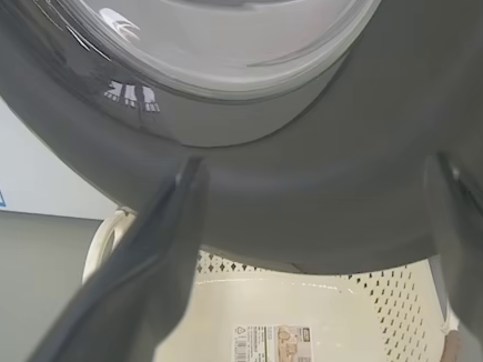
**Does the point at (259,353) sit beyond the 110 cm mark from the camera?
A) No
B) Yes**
A

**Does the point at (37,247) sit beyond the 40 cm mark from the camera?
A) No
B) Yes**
B

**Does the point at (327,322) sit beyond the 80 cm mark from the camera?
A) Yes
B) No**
B

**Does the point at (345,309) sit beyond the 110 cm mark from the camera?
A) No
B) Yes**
A

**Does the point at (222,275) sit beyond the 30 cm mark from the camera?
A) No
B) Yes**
B

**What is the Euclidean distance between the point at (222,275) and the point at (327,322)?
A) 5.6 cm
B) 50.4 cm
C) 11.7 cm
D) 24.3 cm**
C

